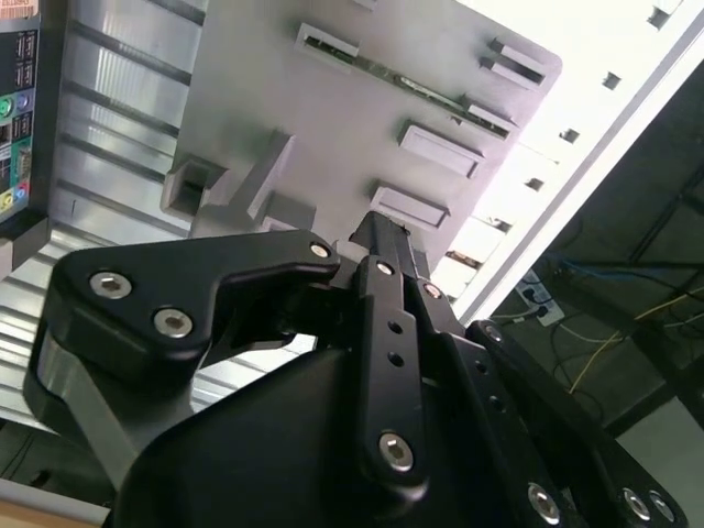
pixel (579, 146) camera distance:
30.7 centimeters
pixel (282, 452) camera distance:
6.6 centimeters
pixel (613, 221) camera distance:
120.6 centimeters
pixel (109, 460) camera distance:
6.8 centimeters
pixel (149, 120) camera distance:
30.8 centimeters
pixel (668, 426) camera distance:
155.8 centimeters
